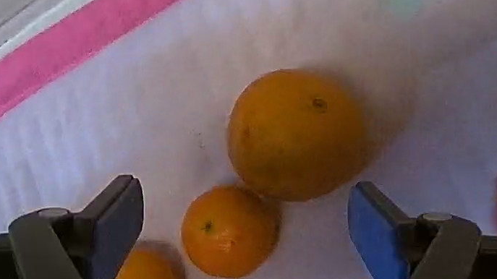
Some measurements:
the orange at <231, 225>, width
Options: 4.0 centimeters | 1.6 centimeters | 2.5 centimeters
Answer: 4.0 centimeters
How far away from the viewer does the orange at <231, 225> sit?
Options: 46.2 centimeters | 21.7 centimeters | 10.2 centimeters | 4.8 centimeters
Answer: 21.7 centimeters
